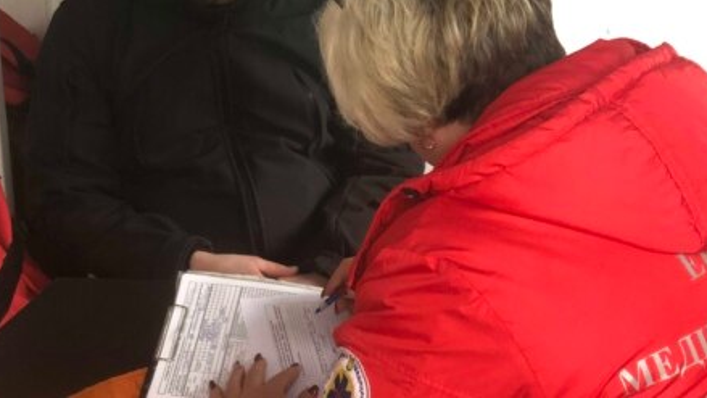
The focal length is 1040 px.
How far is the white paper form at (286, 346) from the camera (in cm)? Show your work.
Opposite edges: (292, 295), (292, 397)
Actual span ≈ 12.3 cm
Span in pixels = 397 - 295 = 102 px
Depth = focal length * actual span / span in pixels = 1040 * 12.3 / 102 = 125.4 cm
